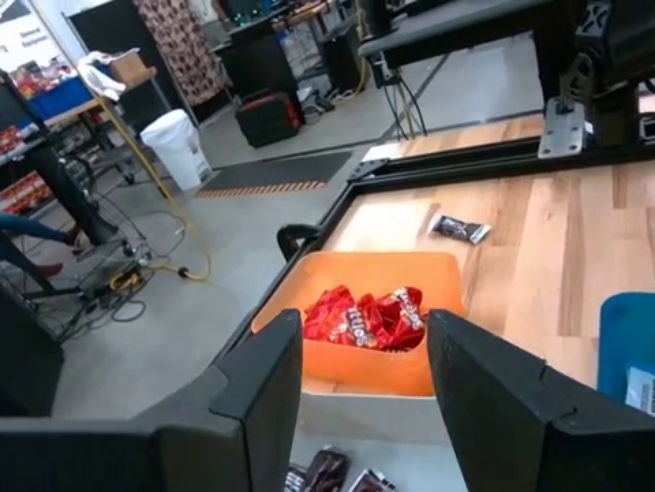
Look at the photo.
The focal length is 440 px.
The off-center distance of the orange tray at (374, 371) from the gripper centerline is 2.9 centimetres right.
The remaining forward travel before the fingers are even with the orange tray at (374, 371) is 21.3 centimetres.
